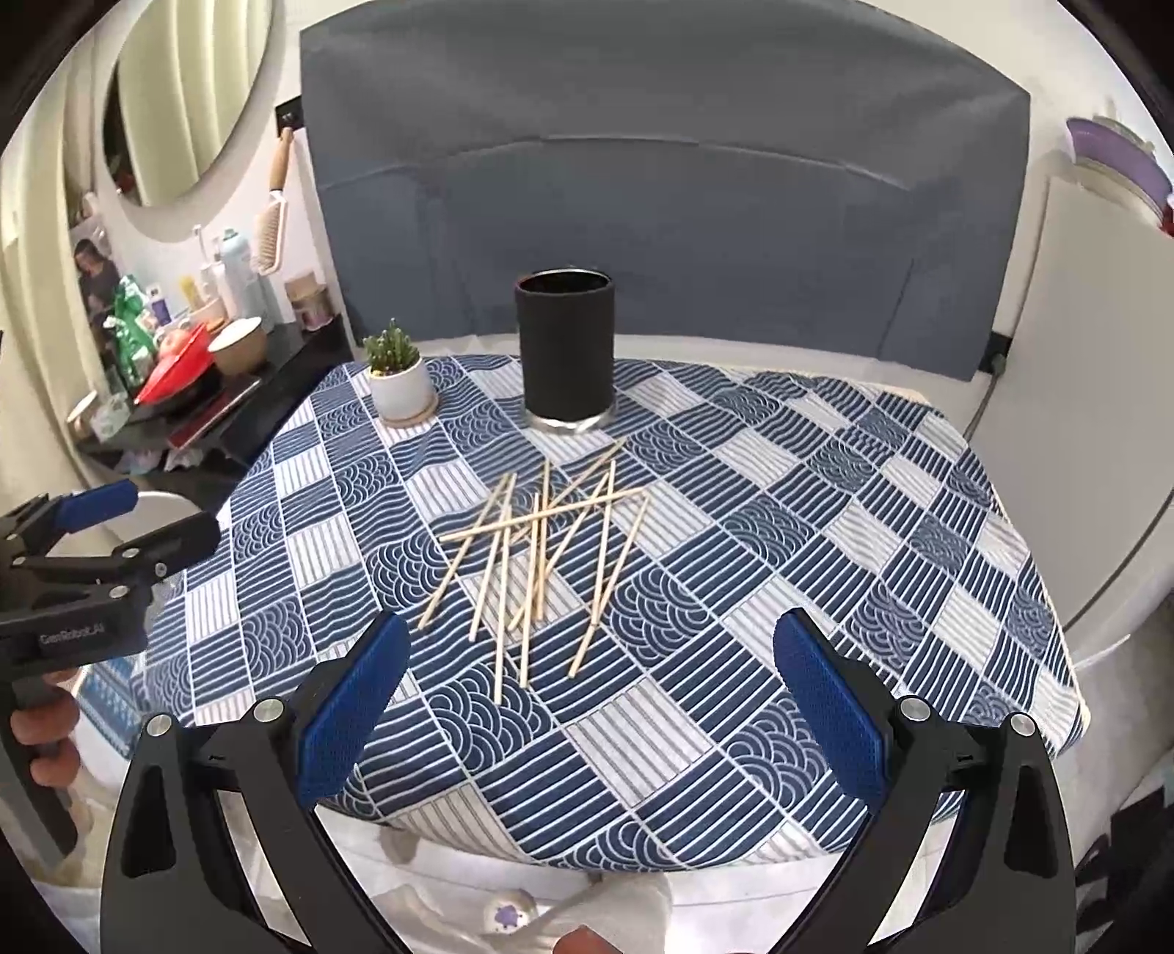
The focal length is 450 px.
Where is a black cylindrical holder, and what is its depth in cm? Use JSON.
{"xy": [564, 306], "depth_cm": 41.2}
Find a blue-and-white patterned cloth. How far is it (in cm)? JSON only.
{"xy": [837, 498], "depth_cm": 42.7}
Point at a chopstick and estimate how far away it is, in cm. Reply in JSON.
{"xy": [585, 643], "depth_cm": 32.4}
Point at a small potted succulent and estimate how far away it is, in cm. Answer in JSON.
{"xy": [397, 372], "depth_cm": 50.0}
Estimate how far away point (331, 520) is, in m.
0.418
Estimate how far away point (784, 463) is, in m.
0.467
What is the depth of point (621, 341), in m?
0.691
